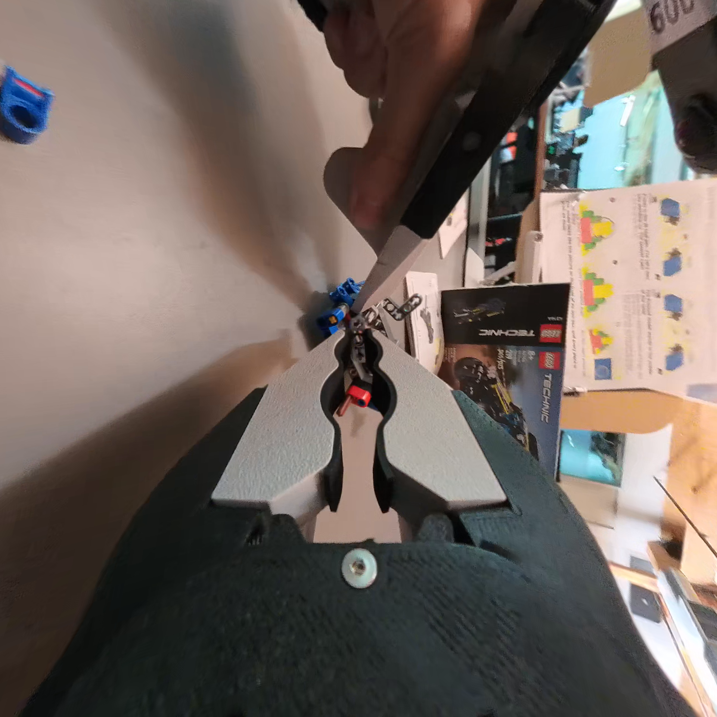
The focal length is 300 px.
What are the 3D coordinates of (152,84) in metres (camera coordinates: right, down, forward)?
(-0.071, -0.095, 0.104)

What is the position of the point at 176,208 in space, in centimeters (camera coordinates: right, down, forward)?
(-6.8, -5.6, 11.3)

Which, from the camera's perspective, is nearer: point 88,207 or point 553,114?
point 88,207

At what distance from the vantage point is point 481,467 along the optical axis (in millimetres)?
71

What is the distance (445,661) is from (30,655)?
0.123 meters

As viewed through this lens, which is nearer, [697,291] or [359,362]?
[359,362]

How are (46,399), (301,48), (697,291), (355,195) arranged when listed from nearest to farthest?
(46,399) < (355,195) < (301,48) < (697,291)

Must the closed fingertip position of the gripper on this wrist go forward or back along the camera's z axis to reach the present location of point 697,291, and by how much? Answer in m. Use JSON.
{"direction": "forward", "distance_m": 0.268}

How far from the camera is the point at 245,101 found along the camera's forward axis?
135mm

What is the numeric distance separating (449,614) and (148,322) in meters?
0.120

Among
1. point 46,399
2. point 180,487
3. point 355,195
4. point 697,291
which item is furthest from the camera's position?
point 697,291

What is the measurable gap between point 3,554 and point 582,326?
552 mm

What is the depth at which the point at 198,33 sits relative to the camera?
4.54 inches

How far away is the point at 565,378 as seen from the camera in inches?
17.17

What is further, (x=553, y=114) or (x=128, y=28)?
(x=553, y=114)

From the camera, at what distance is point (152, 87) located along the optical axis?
0.340 ft

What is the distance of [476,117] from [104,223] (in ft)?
0.401

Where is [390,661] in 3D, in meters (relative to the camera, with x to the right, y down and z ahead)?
(0.004, 0.041, 0.040)

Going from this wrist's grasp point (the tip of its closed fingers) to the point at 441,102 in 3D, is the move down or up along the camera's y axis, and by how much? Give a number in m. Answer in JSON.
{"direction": "up", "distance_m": 0.075}

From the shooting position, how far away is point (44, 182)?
0.274 ft

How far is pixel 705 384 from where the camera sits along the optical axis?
42.6 cm

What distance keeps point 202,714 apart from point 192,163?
0.151m

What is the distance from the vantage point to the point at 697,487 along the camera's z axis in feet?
15.182

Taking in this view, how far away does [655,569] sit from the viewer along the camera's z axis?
4914 mm

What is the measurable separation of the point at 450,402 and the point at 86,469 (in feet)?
0.379

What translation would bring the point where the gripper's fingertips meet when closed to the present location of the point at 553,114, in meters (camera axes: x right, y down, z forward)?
(1.089, -1.352, 1.530)

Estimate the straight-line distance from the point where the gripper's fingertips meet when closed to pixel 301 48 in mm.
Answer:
155
